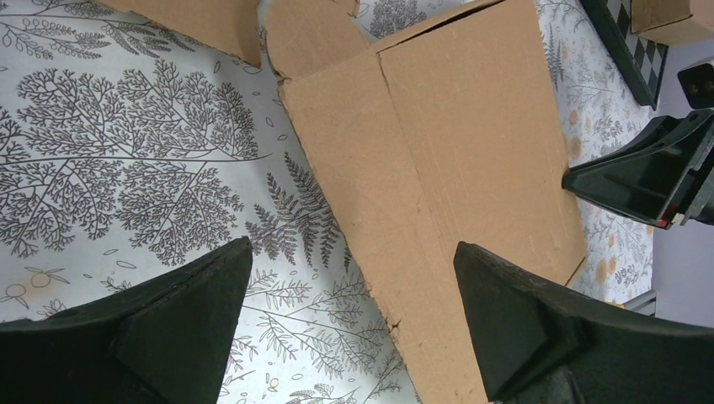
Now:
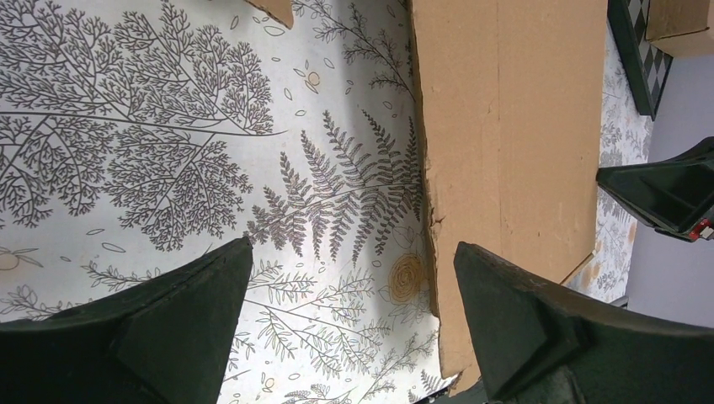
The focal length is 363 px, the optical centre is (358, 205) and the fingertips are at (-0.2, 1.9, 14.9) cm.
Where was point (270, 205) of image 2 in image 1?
[261, 220]
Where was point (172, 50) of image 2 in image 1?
[165, 96]
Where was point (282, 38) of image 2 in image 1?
[259, 75]
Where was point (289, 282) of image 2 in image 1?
[284, 289]
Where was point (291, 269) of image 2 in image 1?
[286, 277]
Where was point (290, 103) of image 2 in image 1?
[272, 130]
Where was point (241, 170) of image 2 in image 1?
[232, 191]
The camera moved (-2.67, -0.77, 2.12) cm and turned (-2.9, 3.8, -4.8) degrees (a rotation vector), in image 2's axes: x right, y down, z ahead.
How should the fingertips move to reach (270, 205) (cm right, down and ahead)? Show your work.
Same point in image 1: (261, 220)
Lens distortion: small
Without the rotation = (261, 220) rotated by (2.9, -3.8, 4.8) degrees = (235, 192)
Shift in x = 235 − 270 = -35 px
Pixels from centre = 235 − 358 = -123 px
Depth = (focal length × move right − pixels from centre × move ahead) / shift = (363 × (-2.67) − (-123) × 2.12) / (-35) = (-969.21 − (-260.76)) / (-35) = -708.45 / (-35) = 20.2 cm
Right of the camera = (x − centre x) × depth / focal length = (270 − 358) × 20.2 / 363 = -4.9 cm
Down from the camera = (y − centre y) × depth / focal length = (205 − 205) × 20.2 / 363 = 0.0 cm
From the fingertips = (right, down, depth) − fingertips = (-4.9, 0.0, 20.2) − (-0.2, 1.9, 14.9) = (-4.7, -1.9, 5.3) cm
Would closing now pinch that exact spot? no
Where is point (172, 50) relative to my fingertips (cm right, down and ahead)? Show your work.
Same point in image 1: (165, 96)
Lens distortion: small
Without the rotation = (165, 96) rotated by (2.9, -3.8, 4.8) degrees = (140, 53)
Shift in x = 140 − 172 = -32 px
Pixels from centre = 140 − 358 = -218 px
Depth = (focal length × move right − pixels from centre × move ahead) / shift = (363 × (-2.67) − (-218) × 2.12) / (-32) = (-969.21 − (-462.16)) / (-32) = -507.05 / (-32) = 15.8 cm
Right of the camera = (x − centre x) × depth / focal length = (172 − 358) × 15.8 / 363 = -8.1 cm
Down from the camera = (y − centre y) × depth / focal length = (50 − 205) × 15.8 / 363 = -6.7 cm
From the fingertips = (right, down, depth) − fingertips = (-8.1, -6.7, 15.8) − (-0.2, 1.9, 14.9) = (-7.9, -8.6, 0.9) cm
Would closing now pinch that exact spot? no
